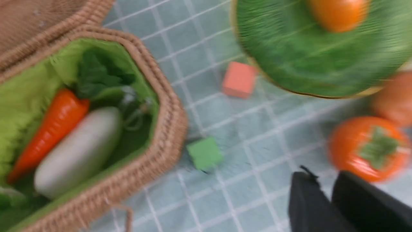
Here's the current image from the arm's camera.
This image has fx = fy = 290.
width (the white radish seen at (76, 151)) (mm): 55
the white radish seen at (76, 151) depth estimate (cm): 34.7
